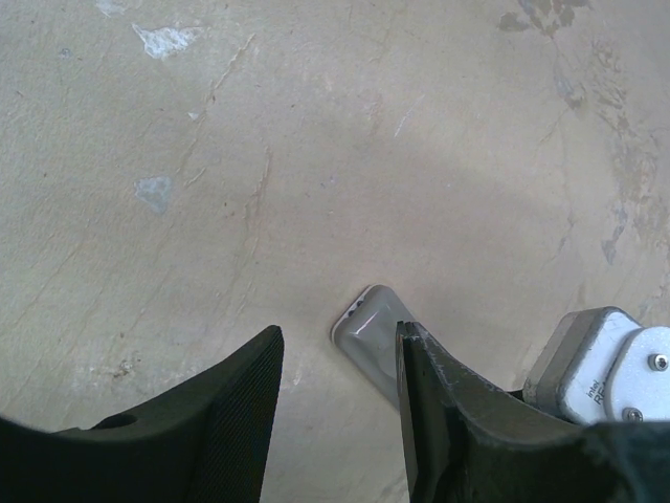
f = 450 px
Question: Work out how far pixel [31, 204] is from the camera's viewpoint. Answer in centimeters. Answer in a sentence.
Answer: The distance between the lens and pixel [31, 204] is 19.9 cm.

Question: How far away from the viewer does pixel [485, 473] sit (centimeters)? Answer in a sentence.
Answer: The depth of pixel [485, 473] is 5.9 cm.

Question: What depth does the camera see pixel [407, 97] at (centimeters)? Answer in a sentence.
Answer: The distance from the camera to pixel [407, 97] is 28.7 cm.

